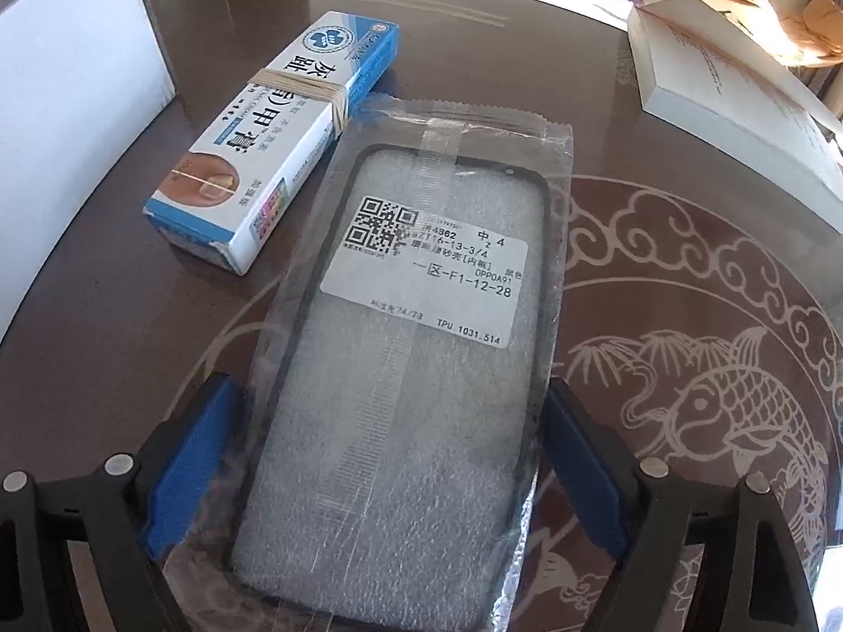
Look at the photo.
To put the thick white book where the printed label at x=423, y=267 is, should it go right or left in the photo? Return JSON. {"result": "left"}
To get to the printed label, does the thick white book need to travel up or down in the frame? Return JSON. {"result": "down"}
